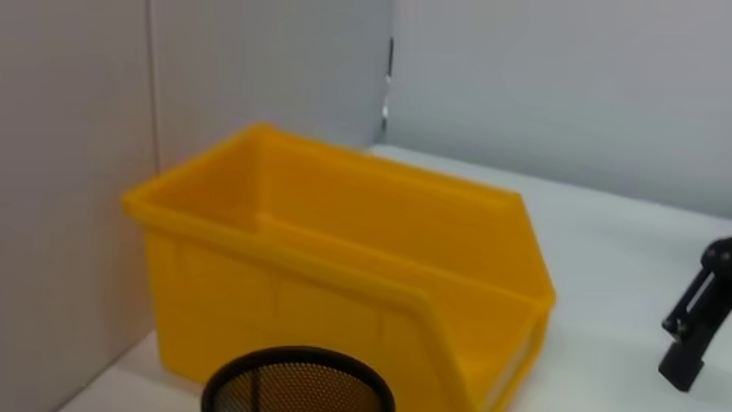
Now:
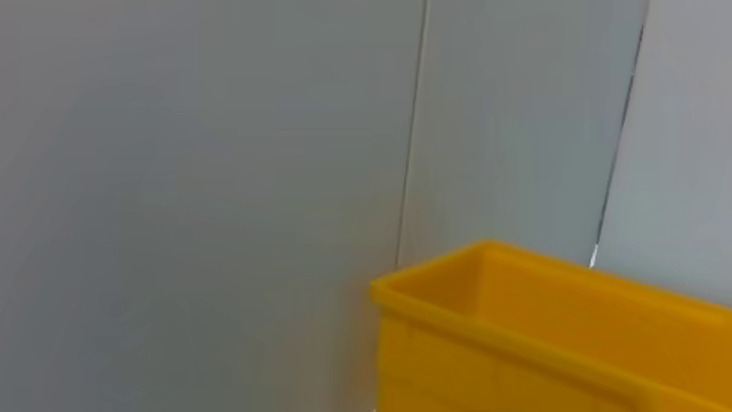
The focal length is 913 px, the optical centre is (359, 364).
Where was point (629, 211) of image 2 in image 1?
[417, 68]
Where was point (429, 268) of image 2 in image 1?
[194, 169]
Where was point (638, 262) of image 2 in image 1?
[430, 123]
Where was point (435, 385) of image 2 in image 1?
[213, 304]
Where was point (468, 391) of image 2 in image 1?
[249, 309]
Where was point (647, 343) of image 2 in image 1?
[433, 232]
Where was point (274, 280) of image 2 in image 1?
[2, 209]
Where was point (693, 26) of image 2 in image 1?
out of view
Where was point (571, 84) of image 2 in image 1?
out of view
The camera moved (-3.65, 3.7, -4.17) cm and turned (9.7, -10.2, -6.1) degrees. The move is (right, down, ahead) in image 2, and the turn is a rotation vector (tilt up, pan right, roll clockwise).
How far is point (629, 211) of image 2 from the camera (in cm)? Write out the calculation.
In image 1: (417, 68)
Lens distortion: small
Without the rotation = (417, 68) rotated by (-9.7, 10.2, 6.1) degrees = (601, 242)
Shift in y = 242 - 211 = 31 px
Pixels from centre = 242 - 364 = -122 px
Depth = (focal length · move down - pixels from centre · move ahead) / shift = (913 · 3.7 - (-122) · (-4.17)) / 31 = (3378.1 - 508.74) / 31 = 2869.36 / 31 = 92.6 cm
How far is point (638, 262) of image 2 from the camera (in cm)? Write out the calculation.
In image 1: (430, 123)
Lens distortion: small
Without the rotation = (430, 123) rotated by (-9.7, 10.2, 6.1) degrees = (611, 295)
Shift in y = 295 - 262 = 33 px
Pixels from centre = 295 - 364 = -69 px
Depth = (focal length · move down - pixels from centre · move ahead) / shift = (913 · 3.7 - (-69) · (-4.17)) / 33 = (3378.1 - 287.73) / 33 = 3090.37 / 33 = 93.6 cm
